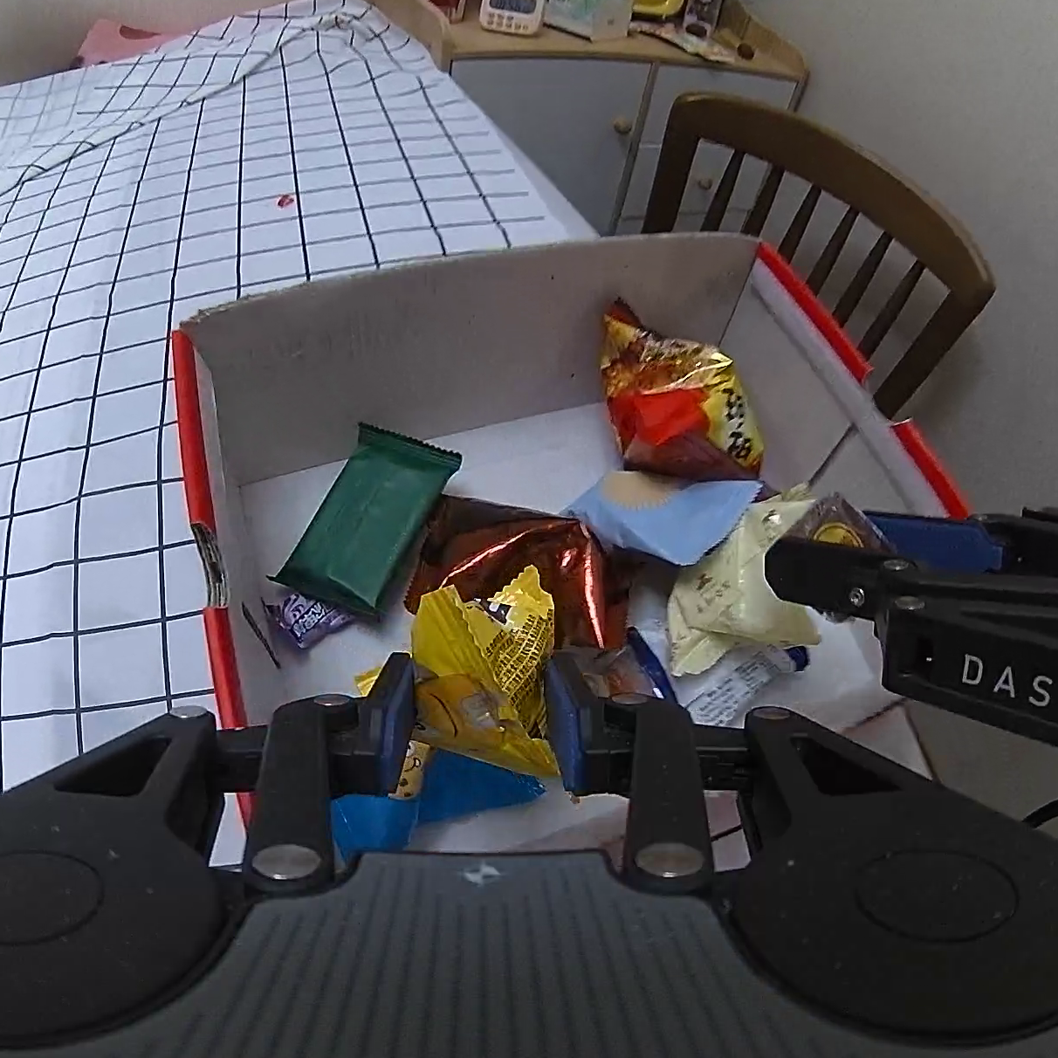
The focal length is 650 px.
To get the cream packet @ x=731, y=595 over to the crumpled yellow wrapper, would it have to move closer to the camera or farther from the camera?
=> closer
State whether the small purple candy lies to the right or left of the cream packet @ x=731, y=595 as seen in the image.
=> left
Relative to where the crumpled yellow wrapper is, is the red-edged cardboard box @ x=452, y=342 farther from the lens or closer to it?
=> farther
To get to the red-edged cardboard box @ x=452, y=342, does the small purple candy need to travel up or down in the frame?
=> up
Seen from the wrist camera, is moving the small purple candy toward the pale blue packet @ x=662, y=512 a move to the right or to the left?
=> right
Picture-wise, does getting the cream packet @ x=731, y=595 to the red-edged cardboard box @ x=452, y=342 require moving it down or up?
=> up
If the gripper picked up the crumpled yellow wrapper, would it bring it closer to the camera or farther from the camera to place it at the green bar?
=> farther
